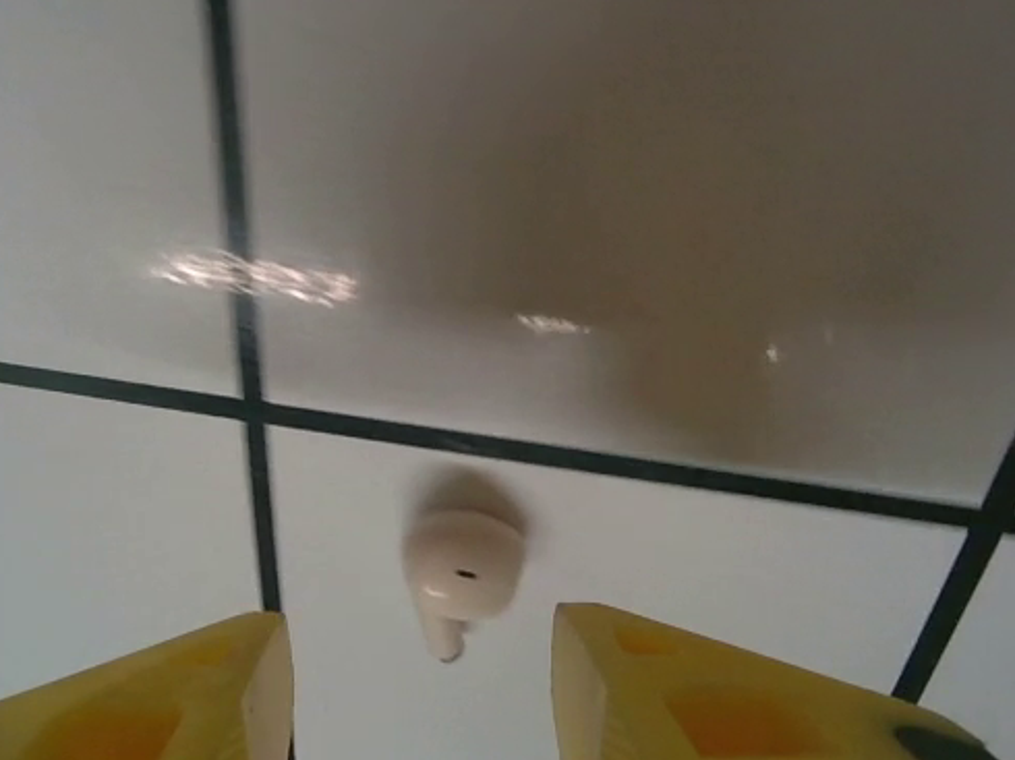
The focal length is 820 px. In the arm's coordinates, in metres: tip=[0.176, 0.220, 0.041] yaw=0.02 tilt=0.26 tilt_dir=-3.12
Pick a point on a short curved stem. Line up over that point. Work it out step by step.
Short curved stem: at (446, 638)
Where the gripper would land: (470, 492)
Offset right in the image ≈ -0.004 m
Offset up in the image ≈ -0.027 m
Image right, in the arm's axes = (cos(yaw), sin(yaw)) = (cos(0.02), sin(0.02)) = (1.000, 0.020)
Image up, in the arm's axes = (-sin(yaw), cos(yaw)) = (-0.020, 1.000)
Move = offset right × image right + offset up × image up = -0.004 × (1.000, 0.020) + (-0.027) × (-0.020, 1.000) = (-0.003, -0.027) m
Goal = tip + move = (0.176, 0.220) + (-0.003, -0.027) = (0.173, 0.193) m
Distance to move = √((-0.003)² + (-0.027)²) = 0.027 m
Lined up before moving (within 0.02 m)? 0.027 ≥ 0.02, so no
